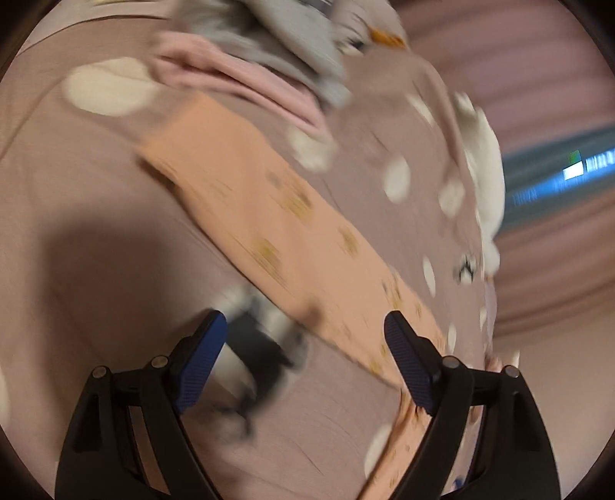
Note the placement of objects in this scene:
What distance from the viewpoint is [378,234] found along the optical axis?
0.285 metres

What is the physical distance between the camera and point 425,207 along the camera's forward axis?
1.306 ft

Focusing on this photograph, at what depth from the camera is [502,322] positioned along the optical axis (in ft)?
3.821

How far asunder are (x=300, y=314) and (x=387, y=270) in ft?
0.521

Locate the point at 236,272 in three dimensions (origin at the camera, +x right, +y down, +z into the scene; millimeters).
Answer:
(-41, 12, 134)

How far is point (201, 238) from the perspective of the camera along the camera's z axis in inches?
4.82

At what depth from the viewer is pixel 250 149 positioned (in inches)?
6.30

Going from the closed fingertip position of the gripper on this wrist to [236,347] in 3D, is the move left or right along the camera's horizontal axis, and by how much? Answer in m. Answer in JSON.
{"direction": "left", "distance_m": 0.040}

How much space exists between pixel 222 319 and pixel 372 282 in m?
0.178

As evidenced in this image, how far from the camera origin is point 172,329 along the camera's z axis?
9.8 cm

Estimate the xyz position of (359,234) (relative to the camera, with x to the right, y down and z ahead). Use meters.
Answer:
(0.057, -0.018, 0.251)

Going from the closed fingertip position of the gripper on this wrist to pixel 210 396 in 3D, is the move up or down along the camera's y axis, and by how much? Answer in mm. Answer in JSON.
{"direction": "down", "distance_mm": 42}

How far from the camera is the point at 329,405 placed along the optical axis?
15.5cm

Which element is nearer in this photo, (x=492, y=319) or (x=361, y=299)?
(x=361, y=299)

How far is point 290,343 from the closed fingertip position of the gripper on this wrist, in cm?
3.4

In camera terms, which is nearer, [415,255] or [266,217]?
[266,217]

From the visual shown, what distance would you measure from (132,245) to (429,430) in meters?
0.138

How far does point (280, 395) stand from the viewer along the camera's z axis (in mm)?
129

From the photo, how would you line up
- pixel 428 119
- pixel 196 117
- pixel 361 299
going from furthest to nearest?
pixel 428 119 → pixel 361 299 → pixel 196 117

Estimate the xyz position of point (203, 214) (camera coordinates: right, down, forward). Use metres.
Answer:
(-0.059, -0.021, 0.126)

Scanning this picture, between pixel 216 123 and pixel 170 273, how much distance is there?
0.107 meters

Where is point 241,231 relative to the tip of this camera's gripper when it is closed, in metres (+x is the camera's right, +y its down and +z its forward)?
(-0.040, -0.047, 0.011)

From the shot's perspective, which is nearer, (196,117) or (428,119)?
(196,117)

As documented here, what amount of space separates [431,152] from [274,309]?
1.309 ft

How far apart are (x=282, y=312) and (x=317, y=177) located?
133 millimetres

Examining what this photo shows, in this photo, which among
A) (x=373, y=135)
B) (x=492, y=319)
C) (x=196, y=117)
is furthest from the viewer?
(x=492, y=319)

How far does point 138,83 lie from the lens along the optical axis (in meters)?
0.097
